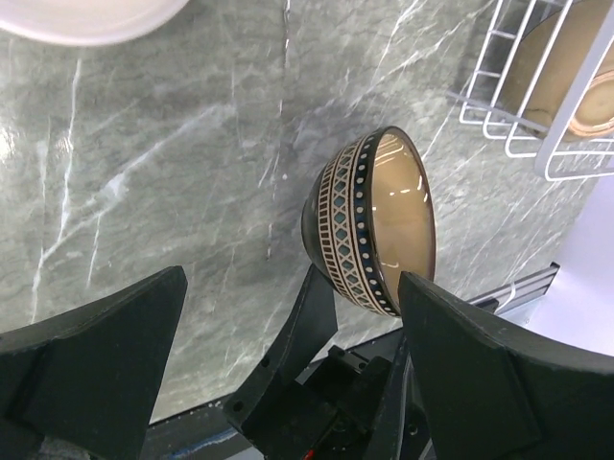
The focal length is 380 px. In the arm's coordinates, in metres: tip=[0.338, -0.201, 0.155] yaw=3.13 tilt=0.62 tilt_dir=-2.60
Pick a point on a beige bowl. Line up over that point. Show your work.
Beige bowl: at (593, 119)
Where the gripper would land: (188, 159)
Error right in the image ≈ 0.281 m
Error up in the image ≈ 0.016 m
Image right, in the arm's axes = (cos(yaw), sin(yaw)) = (cos(3.13), sin(3.13)) = (-1.000, 0.012)
Image up, in the arm's axes = (-sin(yaw), cos(yaw)) = (-0.012, -1.000)
Move = error right × image right + error up × image up = 0.281 × (-1.000, 0.012) + 0.016 × (-0.012, -1.000) = (-0.281, -0.013) m
Target = tip + move = (0.338, -0.201) + (-0.281, -0.013) = (0.057, -0.214) m
Distance to move = √((-0.281)² + (-0.013)²) = 0.281 m
Lined up before moving (within 0.02 m)? 0.281 ≥ 0.02, so no
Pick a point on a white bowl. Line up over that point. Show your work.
White bowl: at (75, 23)
Where the gripper would land: (188, 159)
Error right in the image ≈ -0.047 m
Error up in the image ≈ 0.085 m
Image right, in the arm's axes = (cos(yaw), sin(yaw)) = (cos(3.13), sin(3.13)) = (-1.000, 0.012)
Image up, in the arm's axes = (-sin(yaw), cos(yaw)) = (-0.012, -1.000)
Move = error right × image right + error up × image up = -0.047 × (-1.000, 0.012) + 0.085 × (-0.012, -1.000) = (0.046, -0.086) m
Target = tip + move = (0.338, -0.201) + (0.046, -0.086) = (0.384, -0.287) m
Distance to move = √(0.046² + (-0.086)²) = 0.098 m
Lined up before moving (within 0.02 m)? 0.098 ≥ 0.02, so no
